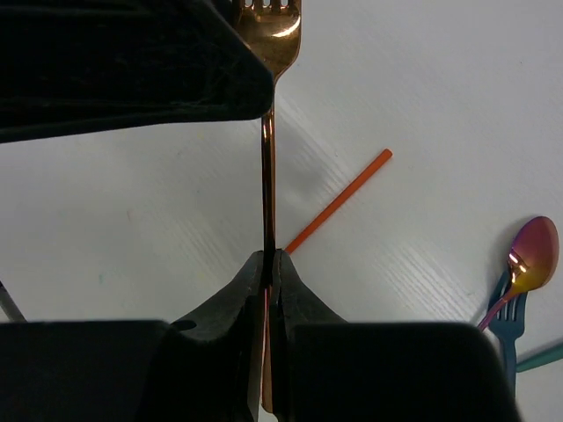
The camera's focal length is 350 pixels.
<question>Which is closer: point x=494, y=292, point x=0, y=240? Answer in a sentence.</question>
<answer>I'd say point x=494, y=292.</answer>
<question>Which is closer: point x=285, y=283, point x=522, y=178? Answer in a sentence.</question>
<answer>I'd say point x=285, y=283.</answer>
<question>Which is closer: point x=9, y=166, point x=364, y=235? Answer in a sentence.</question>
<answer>I'd say point x=364, y=235.</answer>
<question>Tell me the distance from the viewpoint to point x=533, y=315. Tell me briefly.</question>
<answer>232 millimetres.</answer>
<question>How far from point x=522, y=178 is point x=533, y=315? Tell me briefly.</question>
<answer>Best guess: 94 millimetres.</answer>
